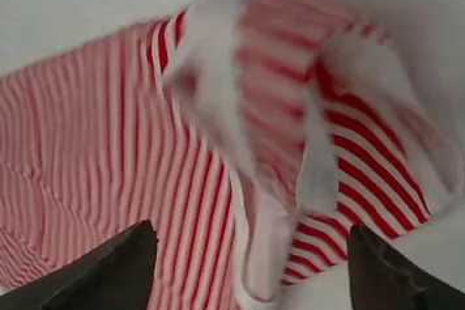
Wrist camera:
Which direction, left or right, aligns the end effector with the striped cloth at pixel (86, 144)?
Answer:
left
Find the distance between the striped cloth and the camera.
Answer:
roughly 13.1 in
